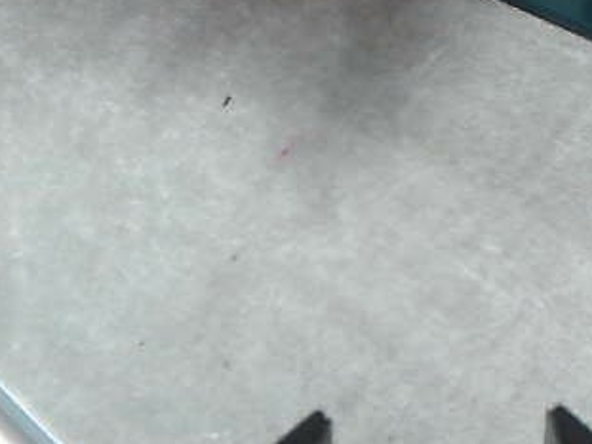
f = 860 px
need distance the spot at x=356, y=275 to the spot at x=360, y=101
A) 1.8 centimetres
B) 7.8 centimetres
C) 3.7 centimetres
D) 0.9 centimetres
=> B
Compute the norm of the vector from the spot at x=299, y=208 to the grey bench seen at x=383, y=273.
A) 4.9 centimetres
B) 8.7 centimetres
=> A
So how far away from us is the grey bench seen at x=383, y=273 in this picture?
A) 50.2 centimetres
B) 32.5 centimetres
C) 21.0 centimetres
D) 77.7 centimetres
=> B
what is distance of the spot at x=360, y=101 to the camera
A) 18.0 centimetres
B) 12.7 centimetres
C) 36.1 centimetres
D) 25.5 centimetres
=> C
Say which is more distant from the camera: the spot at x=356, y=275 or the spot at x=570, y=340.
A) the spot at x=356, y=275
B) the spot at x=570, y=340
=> A
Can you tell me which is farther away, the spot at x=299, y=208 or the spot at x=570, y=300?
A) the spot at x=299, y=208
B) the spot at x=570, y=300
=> A
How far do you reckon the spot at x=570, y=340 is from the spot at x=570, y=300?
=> 1.4 centimetres.
